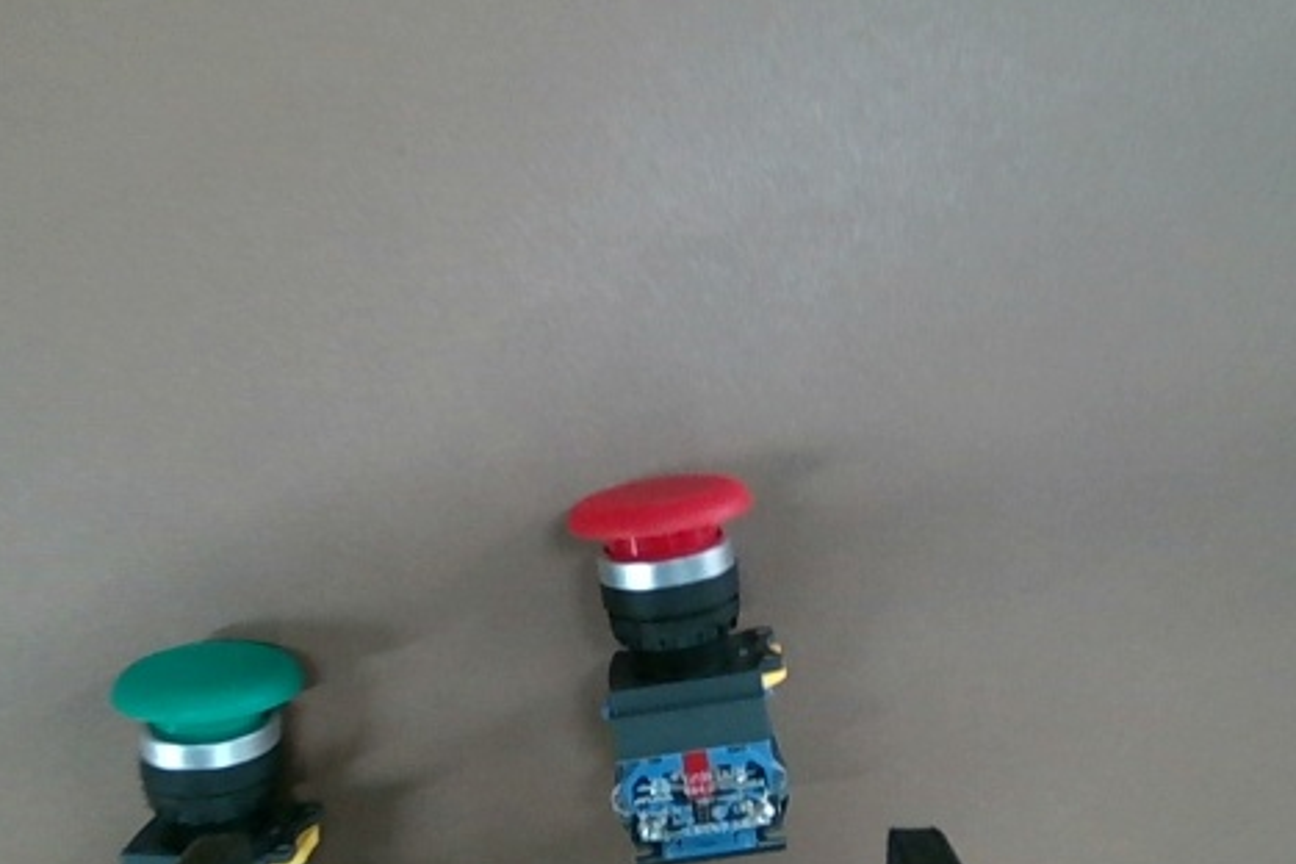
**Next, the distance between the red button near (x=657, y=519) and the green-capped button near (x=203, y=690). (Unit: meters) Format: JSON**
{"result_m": 0.105}

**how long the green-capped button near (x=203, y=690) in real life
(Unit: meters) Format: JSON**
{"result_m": 0.038}

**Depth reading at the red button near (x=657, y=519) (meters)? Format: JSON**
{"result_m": 0.221}

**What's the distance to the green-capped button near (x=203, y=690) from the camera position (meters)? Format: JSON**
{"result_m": 0.230}

